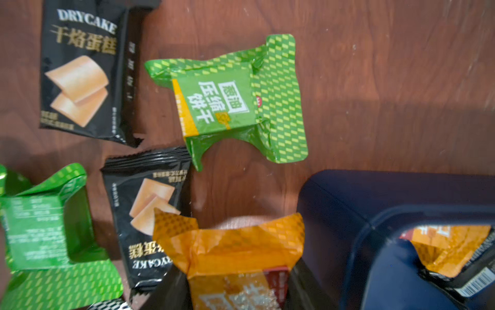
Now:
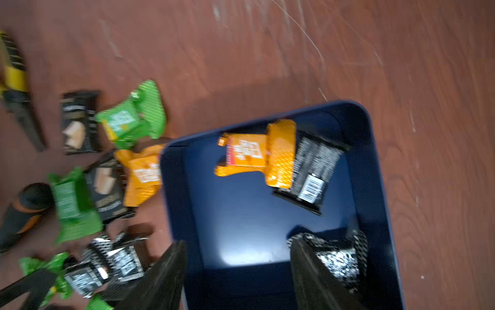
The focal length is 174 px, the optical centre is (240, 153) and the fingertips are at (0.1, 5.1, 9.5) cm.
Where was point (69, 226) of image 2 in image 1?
[37, 288]
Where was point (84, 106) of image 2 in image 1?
[118, 28]
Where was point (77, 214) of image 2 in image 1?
[64, 266]
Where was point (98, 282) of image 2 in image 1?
out of view
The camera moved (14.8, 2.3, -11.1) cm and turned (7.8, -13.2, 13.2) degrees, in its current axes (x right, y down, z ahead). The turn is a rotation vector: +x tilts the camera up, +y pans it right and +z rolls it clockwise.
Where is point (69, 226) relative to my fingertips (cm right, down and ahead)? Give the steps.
In image 1: (37, 288)
Lens distortion: small
With the camera's turn undone = (37, 288) rotated by (-7.8, 13.2, -13.2) degrees = (128, 335)
Parallax in y = 335 - 226 = 109 px
Pixels from centre = 335 - 153 = 182 px
Depth = (focal length · move down - pixels from centre · move ahead) / parallax = (174 · 2.3 - 182 · (-11.1)) / 109 = (400.2 - (-2020.2)) / 109 = 2420.4 / 109 = 22.2 cm
Right of the camera ≈ -22.0 cm
Down from the camera ≈ 8.8 cm
From the fingertips = (right, down, depth) - fingertips = (-22.0, 8.8, 22.2) - (0.1, 5.1, 9.5) = (-22.1, 3.7, 12.7) cm
If I closed now, would that point be between the fingertips? no
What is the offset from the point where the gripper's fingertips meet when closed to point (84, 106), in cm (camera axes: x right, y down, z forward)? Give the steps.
In image 1: (118, 28)
Lens distortion: small
With the camera's turn undone = (118, 28) rotated by (-7.8, 13.2, -13.2) degrees = (159, 94)
Parallax in x = 159 - 84 = 75 px
Pixels from centre = 159 - 240 = -81 px
Depth = (focal length · move right - pixels from centre · move ahead) / parallax = (174 · 14.8 - (-81) · (-11.1)) / 75 = (2575.2 - 899.1) / 75 = 1676.1 / 75 = 22.3 cm
Right of the camera ≈ -20.1 cm
Down from the camera ≈ -5.6 cm
From the fingertips = (right, down, depth) - fingertips = (-20.1, -5.6, 22.3) - (0.1, 5.1, 9.5) = (-20.2, -10.7, 12.8) cm
If I closed now, would that point be between the fingertips? no
